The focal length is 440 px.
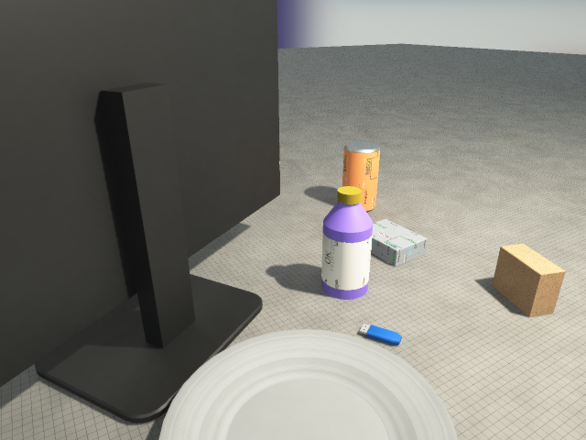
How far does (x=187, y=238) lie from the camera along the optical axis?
52.0 centimetres

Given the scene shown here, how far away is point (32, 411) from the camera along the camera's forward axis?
1.356ft

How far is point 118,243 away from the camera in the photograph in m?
0.42

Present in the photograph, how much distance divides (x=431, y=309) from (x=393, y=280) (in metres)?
0.07

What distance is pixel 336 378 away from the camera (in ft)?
1.45

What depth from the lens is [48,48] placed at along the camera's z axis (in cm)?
32.8

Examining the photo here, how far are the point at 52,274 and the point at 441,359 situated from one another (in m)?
0.39

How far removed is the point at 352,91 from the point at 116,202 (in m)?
1.96

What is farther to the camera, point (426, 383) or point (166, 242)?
point (166, 242)

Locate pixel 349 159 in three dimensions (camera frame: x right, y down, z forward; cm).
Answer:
(10.2, -11.0, 79.5)

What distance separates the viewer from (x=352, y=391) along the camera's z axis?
42.8 centimetres

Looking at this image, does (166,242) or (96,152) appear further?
(166,242)

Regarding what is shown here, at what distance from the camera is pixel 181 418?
14.99 inches

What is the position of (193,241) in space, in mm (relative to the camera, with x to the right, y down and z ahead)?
(-121, 26, 532)

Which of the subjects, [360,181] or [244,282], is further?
[360,181]

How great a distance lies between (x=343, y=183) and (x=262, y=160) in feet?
0.76

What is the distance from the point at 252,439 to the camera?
1.246 feet

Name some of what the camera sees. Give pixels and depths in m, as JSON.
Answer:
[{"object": "box", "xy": [396, 243], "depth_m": 0.659}, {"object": "can", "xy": [362, 170], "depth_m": 0.792}, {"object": "monitor", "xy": [124, 187], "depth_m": 0.406}, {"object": "bottle", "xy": [346, 247], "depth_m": 0.542}]
